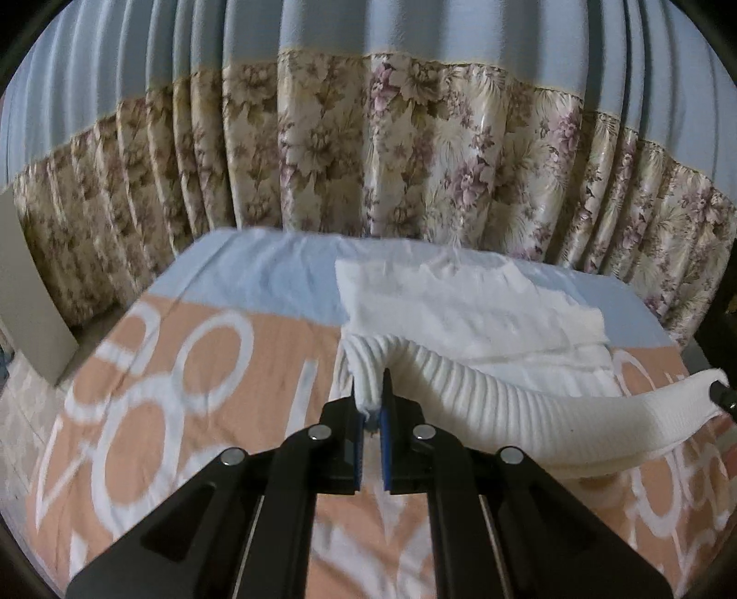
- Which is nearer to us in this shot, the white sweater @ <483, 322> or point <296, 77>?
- Depth-wise, of the white sweater @ <483, 322> and point <296, 77>, the nearer is the white sweater @ <483, 322>.
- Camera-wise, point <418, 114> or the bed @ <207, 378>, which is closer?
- Of point <418, 114> and the bed @ <207, 378>, the one in front from the camera's view is the bed @ <207, 378>.
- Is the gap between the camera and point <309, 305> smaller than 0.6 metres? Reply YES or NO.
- YES.
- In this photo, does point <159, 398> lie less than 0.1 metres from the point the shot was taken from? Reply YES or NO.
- NO.
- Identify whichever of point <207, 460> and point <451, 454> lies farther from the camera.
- Depth comparison of point <207, 460> and point <451, 454>: the farther is point <207, 460>.
